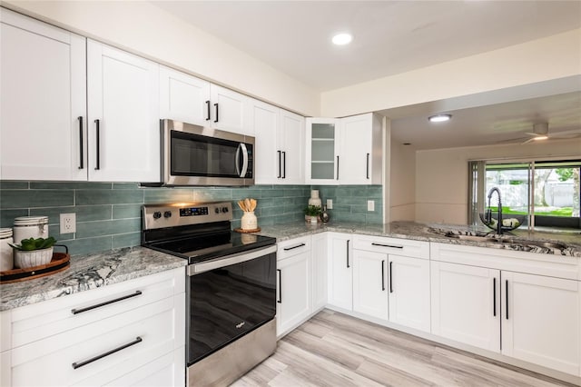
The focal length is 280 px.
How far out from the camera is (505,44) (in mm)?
2170

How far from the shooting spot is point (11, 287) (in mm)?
1156

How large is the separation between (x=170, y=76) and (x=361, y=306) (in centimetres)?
260

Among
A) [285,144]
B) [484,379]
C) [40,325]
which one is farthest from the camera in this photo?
[285,144]

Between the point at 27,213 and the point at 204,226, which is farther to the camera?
the point at 204,226

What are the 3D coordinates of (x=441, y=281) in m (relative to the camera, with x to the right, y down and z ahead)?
(1.26, 0.73, 2.33)

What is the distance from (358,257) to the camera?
278 cm

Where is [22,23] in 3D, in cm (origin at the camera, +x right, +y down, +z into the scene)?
(-124, -79, 129)

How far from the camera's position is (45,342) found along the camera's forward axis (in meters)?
1.13

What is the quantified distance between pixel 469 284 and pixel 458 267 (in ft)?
0.48

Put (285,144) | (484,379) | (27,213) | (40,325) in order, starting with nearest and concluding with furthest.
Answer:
(40,325) → (27,213) → (484,379) → (285,144)

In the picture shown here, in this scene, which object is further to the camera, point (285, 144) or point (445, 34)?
point (285, 144)

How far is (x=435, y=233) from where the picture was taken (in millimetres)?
2611

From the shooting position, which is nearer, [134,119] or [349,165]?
[134,119]

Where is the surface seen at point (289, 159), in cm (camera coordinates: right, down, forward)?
(-1, -35, 290)

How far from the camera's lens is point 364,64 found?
2545 millimetres

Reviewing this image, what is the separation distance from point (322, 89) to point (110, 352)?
296 centimetres

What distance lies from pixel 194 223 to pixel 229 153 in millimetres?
627

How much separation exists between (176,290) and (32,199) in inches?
37.1

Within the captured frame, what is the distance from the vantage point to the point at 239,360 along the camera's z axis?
1.92 m

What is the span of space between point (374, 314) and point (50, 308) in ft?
8.13

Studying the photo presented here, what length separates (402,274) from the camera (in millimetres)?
2529

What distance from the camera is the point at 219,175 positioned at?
6.93ft
